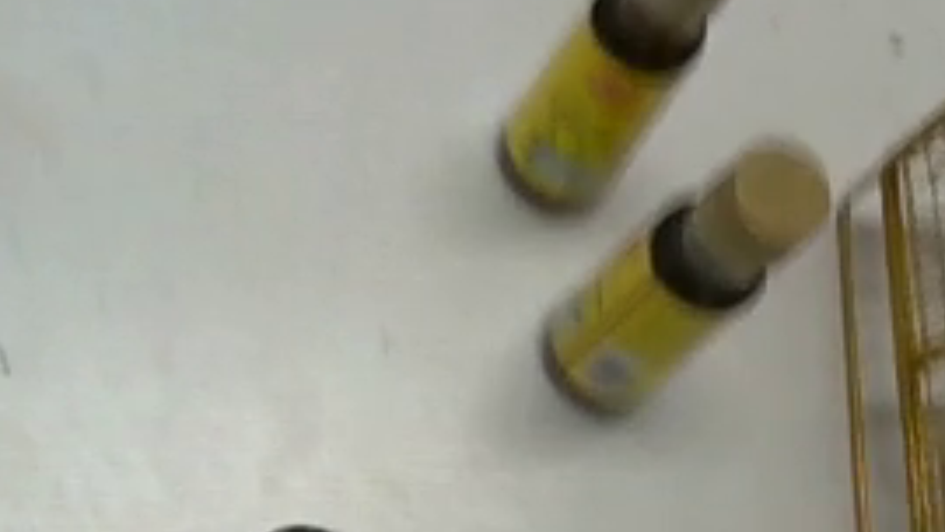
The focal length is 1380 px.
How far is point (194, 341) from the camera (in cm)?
44.1
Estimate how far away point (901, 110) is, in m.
0.562
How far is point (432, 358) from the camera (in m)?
0.467
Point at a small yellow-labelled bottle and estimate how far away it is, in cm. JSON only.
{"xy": [568, 138], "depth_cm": 44.6}
